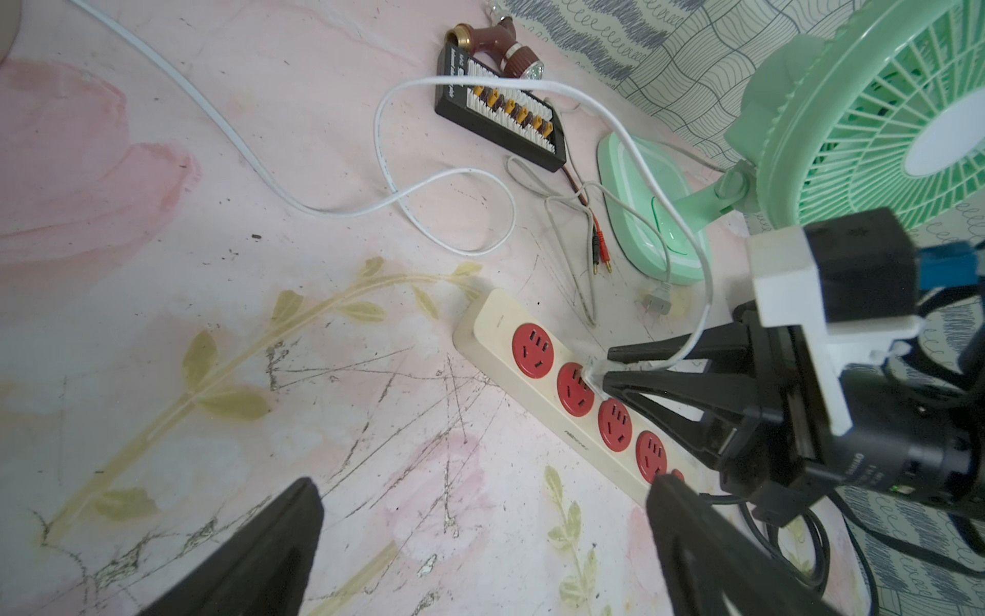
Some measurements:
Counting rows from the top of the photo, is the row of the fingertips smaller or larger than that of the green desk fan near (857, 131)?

The row number is larger for the fingertips.

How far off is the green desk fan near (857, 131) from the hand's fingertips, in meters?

The gap between the jaw tips and the green desk fan near (857, 131) is about 0.364 meters.

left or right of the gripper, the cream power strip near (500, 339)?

In this image, the cream power strip near (500, 339) sits on the gripper's right.

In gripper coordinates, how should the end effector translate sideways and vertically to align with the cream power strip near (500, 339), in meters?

To center the cream power strip near (500, 339) on the tool axis, the gripper moves 0.010 meters right and 0.041 meters down.

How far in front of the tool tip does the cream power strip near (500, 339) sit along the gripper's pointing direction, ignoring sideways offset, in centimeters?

Moving straight along its axis, the tool tip reaches the level of the cream power strip near (500, 339) after 13.7 centimeters.

